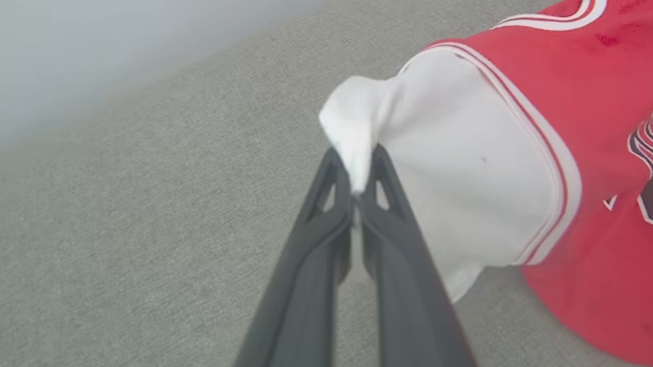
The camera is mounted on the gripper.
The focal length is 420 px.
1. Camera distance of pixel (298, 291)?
About 6.9 centimetres.
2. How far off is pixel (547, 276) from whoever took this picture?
About 23.5 centimetres.
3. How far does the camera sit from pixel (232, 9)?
About 56.6 centimetres.
